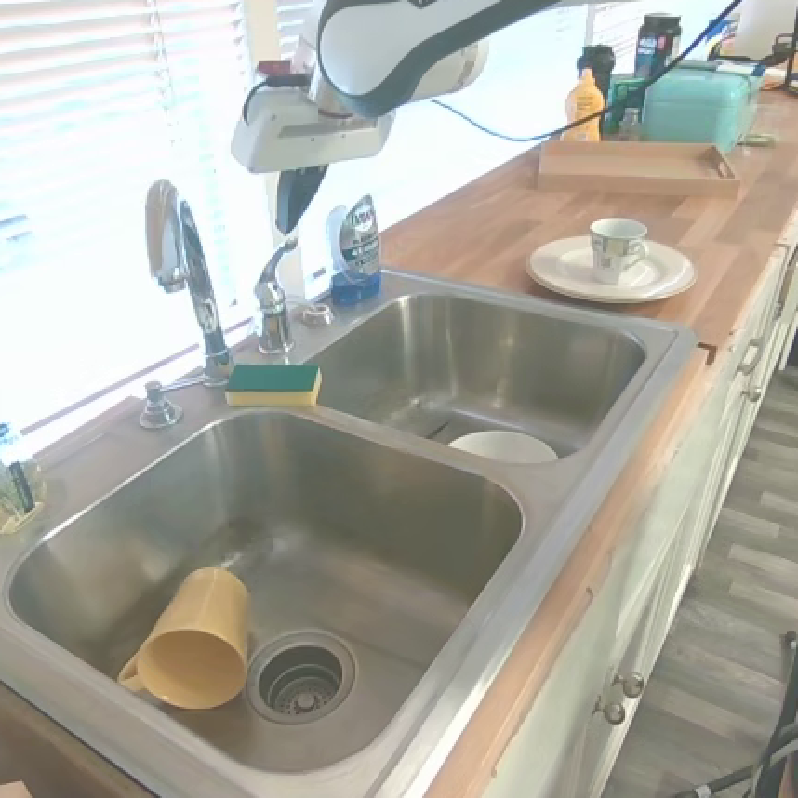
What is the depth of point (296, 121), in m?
0.732
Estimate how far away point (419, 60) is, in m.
0.570
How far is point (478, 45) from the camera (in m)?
0.658
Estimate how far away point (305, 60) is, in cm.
70.5
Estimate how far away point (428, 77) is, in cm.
60.9
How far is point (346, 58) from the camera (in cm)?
58.3
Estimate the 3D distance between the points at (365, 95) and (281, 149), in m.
0.176
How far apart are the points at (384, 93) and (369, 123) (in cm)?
23.1
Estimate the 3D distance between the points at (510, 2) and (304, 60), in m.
0.254
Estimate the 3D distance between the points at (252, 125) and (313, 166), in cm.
11.2
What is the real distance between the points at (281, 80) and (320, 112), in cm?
5.4
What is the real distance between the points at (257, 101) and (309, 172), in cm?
12.2
